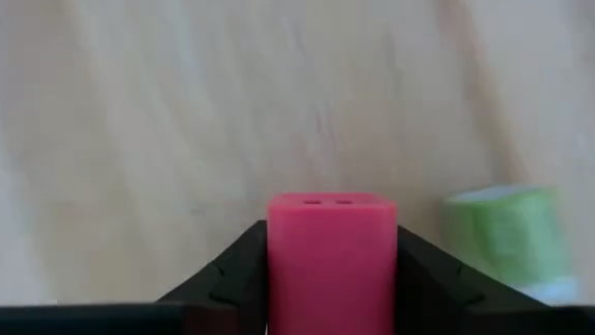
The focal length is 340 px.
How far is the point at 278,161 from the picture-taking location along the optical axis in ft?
0.442

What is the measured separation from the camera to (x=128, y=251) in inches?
5.36

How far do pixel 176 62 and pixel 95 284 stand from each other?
3.84 inches

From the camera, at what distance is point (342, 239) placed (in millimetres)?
79

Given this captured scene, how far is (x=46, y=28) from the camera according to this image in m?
0.140

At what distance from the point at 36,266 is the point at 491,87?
199 mm

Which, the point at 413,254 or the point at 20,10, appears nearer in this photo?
the point at 413,254

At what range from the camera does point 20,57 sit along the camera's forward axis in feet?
0.458

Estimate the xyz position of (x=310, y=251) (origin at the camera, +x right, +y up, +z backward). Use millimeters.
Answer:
(3, -20, -80)

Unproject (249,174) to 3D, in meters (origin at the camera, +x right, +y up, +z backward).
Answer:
(-0.019, -0.003, -0.135)

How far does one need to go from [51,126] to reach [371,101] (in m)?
0.133

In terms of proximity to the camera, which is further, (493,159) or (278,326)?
(493,159)

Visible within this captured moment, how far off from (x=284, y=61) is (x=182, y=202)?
0.070 meters

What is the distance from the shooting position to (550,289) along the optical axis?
0.333ft

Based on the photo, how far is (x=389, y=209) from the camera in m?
0.080

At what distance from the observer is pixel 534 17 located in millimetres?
132
